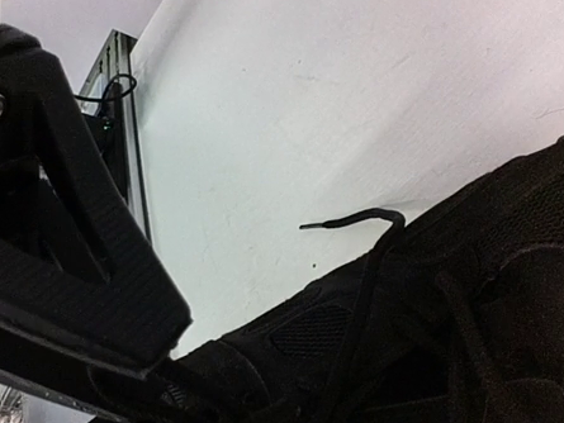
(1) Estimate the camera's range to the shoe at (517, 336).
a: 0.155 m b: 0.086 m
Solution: b
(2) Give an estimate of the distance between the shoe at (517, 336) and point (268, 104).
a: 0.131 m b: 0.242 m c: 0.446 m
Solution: b
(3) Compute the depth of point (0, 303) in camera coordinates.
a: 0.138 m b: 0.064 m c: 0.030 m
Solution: b
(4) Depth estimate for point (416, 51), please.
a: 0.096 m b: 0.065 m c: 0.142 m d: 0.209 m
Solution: d
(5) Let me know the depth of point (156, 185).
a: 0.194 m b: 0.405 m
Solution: b
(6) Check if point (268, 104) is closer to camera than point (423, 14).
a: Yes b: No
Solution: b
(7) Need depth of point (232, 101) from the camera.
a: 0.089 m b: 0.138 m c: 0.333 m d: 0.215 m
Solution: c
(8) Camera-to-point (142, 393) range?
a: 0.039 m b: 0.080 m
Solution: b
